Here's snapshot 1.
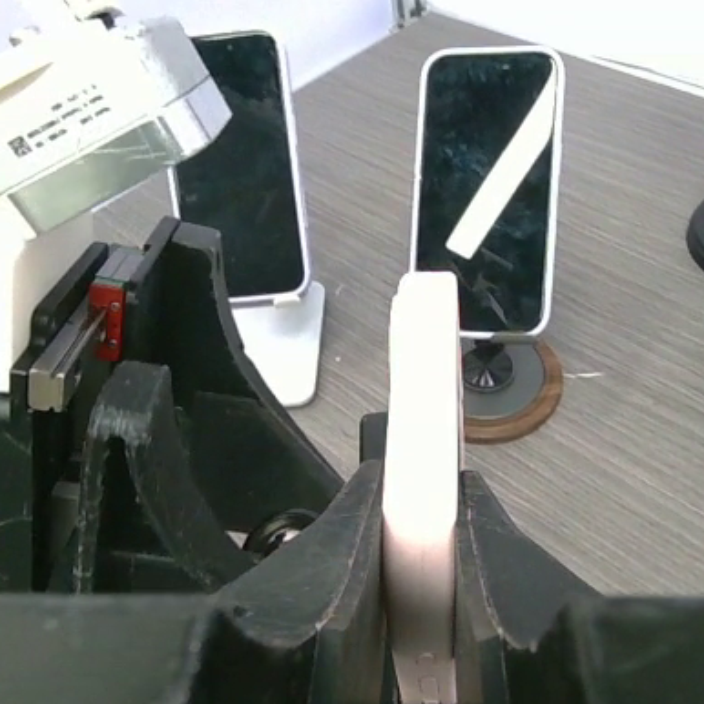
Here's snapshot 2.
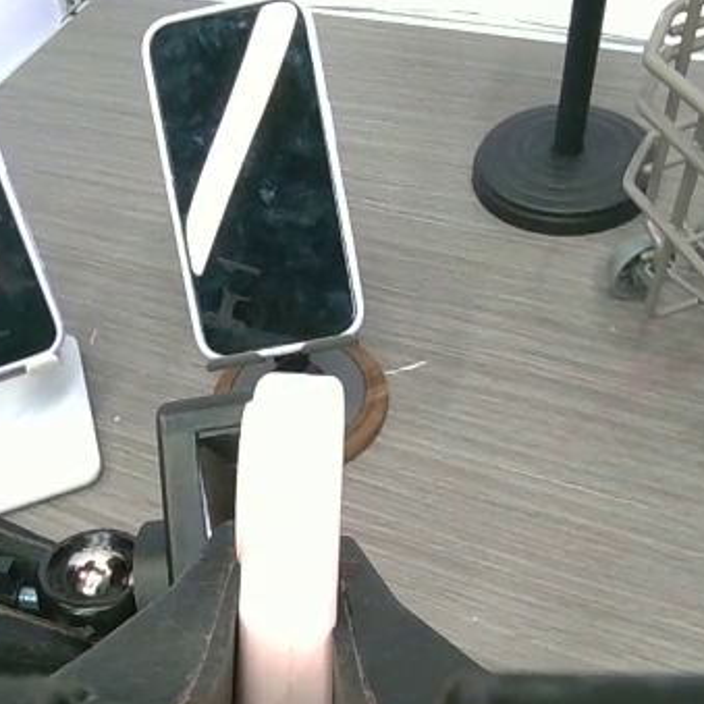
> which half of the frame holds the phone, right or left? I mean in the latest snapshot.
left
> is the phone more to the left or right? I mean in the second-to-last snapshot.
right
